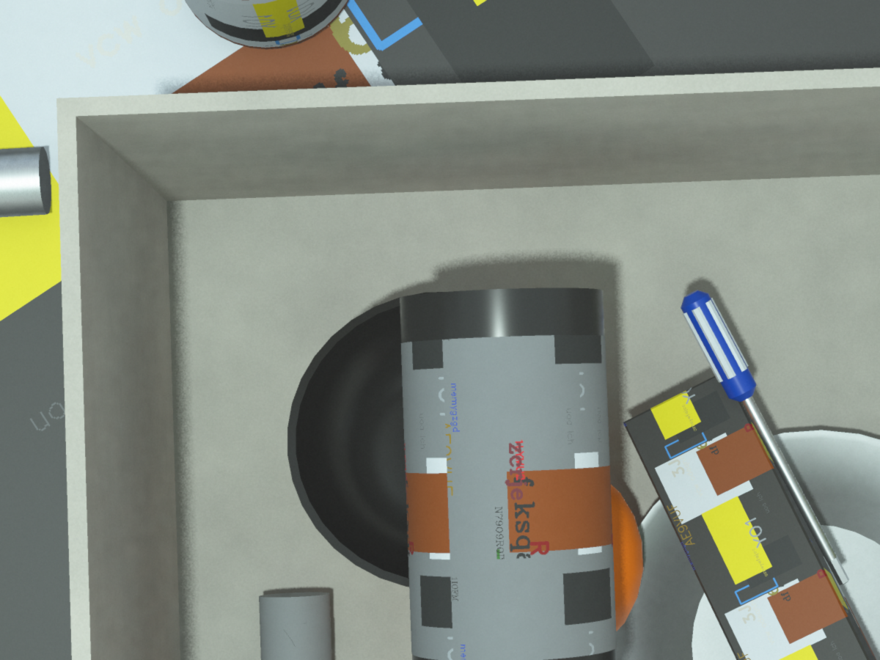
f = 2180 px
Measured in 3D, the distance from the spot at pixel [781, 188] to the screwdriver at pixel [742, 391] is 11.3 cm.
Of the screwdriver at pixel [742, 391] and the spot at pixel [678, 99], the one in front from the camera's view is the spot at pixel [678, 99].
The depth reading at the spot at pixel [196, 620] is 85.6 cm.
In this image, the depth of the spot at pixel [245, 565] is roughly 85.7 cm.
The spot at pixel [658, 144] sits 75.7 cm from the camera.
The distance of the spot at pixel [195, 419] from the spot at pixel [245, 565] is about 6.1 cm.
